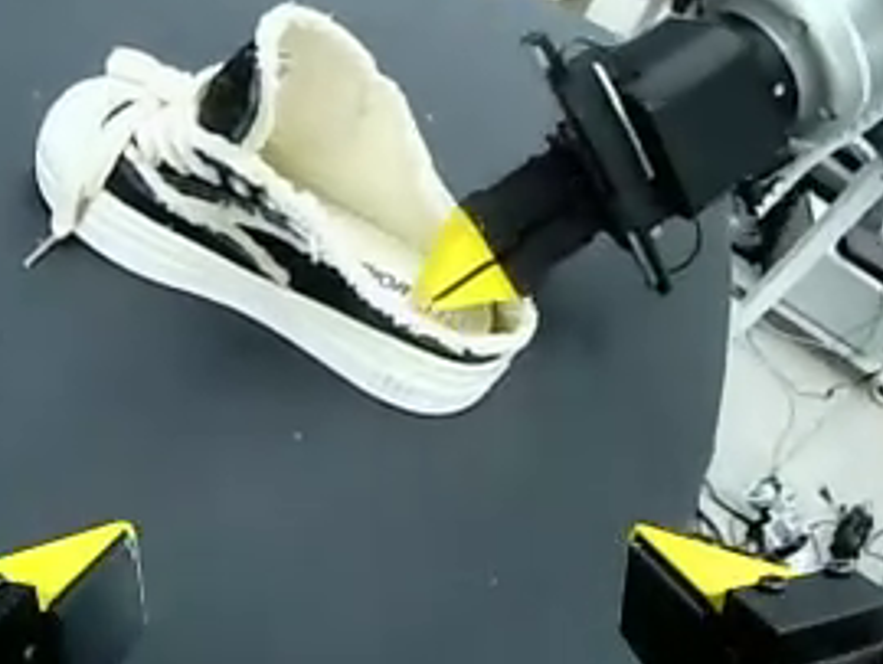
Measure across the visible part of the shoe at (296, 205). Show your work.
True size ≈ 13.0 cm
Endpoints: (252, 316), (361, 46)
Apparent size = √((361 - 252)² + (316 - 46)²) = 291 px
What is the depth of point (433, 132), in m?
0.457
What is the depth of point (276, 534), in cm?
26.3
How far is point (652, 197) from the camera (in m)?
0.281
